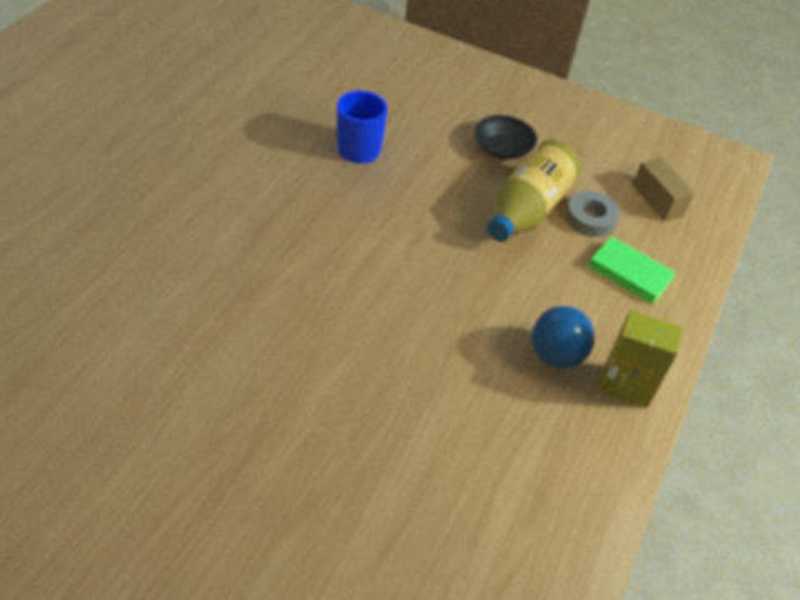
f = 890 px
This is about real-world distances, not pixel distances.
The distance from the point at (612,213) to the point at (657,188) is 0.073 metres.
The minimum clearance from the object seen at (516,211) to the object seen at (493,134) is 0.013 metres.
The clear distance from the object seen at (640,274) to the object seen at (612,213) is 0.014 metres.
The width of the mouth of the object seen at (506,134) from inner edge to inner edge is 0.076 metres.
